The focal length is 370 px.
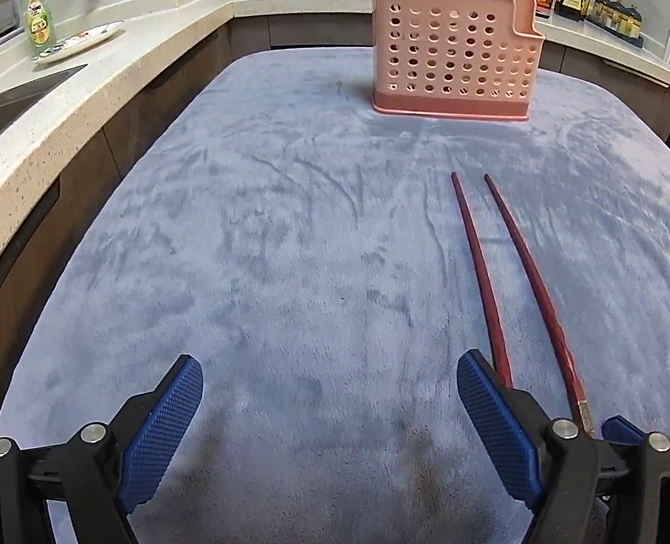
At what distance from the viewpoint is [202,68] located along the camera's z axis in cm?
56.7

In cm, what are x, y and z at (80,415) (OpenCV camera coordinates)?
(-14.3, 8.4, 16.1)

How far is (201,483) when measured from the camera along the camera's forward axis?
0.146 m

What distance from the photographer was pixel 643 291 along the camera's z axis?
0.205 m

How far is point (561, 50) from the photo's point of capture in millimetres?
653

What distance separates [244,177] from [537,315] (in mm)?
244

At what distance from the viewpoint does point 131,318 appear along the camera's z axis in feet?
0.671

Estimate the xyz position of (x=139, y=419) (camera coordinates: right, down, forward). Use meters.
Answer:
(-0.049, 0.038, 0.079)

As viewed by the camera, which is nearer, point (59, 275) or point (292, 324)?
point (292, 324)

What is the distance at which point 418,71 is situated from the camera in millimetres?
325

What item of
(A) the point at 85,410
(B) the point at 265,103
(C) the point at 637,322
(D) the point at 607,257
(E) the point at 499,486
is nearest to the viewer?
(E) the point at 499,486

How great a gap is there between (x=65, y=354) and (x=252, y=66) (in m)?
0.475

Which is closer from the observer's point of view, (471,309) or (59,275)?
(471,309)

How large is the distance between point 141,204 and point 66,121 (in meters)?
0.125

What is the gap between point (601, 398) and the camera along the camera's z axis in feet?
0.530

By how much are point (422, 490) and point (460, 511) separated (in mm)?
22

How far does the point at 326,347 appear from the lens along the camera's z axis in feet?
0.639

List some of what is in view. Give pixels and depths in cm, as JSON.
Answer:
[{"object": "stone counter", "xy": [134, 62], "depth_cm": 34.9}, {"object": "holder", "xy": [446, 50], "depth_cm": 30.3}, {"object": "blue cloth", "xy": [266, 236], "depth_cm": 24.8}]
